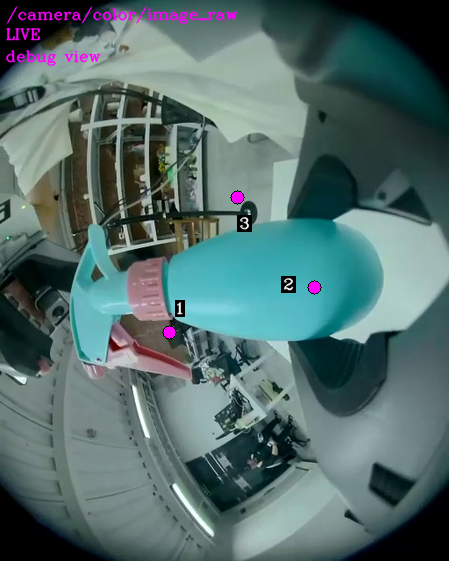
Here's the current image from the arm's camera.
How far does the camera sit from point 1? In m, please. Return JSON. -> {"estimate_m": 3.6}
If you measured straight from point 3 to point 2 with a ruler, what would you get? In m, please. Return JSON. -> {"estimate_m": 2.1}
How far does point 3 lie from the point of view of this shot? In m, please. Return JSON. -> {"estimate_m": 1.7}
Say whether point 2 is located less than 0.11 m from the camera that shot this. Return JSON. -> {"estimate": true}
